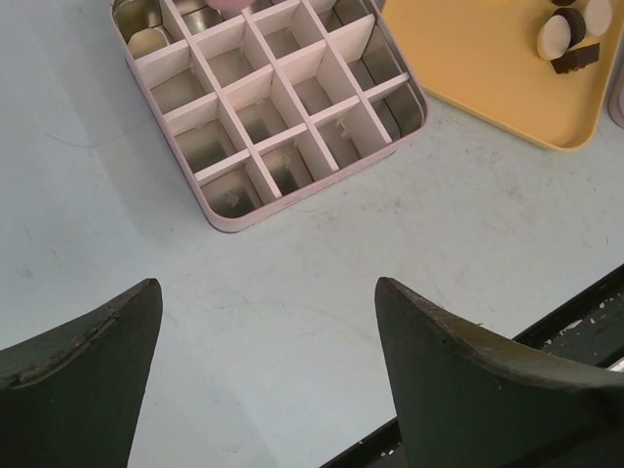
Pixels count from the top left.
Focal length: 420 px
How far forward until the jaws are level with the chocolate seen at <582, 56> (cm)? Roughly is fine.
28

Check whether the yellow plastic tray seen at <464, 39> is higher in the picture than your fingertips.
yes

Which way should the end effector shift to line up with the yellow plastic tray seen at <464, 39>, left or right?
right

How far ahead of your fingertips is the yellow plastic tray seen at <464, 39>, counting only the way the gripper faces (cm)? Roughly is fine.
30

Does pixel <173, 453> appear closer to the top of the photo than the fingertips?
no

